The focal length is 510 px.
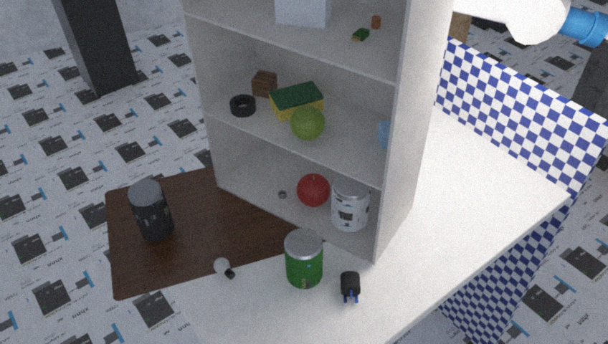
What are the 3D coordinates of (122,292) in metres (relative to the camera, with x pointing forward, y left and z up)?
(1.019, 0.364, -0.240)

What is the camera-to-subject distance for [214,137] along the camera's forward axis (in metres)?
1.116

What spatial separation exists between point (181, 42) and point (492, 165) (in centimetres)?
249.6

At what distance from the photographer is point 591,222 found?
2173 mm

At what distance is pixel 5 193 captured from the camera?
7.731 feet

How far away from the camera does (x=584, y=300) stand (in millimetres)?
1914

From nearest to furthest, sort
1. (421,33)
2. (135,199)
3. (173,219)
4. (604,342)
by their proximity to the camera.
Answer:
(421,33) → (135,199) → (173,219) → (604,342)

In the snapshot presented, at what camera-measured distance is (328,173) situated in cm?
123.1

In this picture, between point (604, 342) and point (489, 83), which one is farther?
point (604, 342)

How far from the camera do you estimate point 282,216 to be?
1.139 m

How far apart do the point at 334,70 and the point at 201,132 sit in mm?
1709

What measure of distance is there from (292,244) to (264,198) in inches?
9.56

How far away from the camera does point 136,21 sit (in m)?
3.316

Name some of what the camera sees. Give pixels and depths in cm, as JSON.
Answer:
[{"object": "cube", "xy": [264, 83], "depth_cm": 105.0}, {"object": "plug", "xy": [361, 34], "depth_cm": 80.6}]

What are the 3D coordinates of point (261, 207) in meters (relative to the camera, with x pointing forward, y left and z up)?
(1.162, 0.097, -0.081)

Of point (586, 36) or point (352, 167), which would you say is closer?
point (352, 167)

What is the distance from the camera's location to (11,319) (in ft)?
6.254

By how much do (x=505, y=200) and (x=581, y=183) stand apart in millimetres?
166
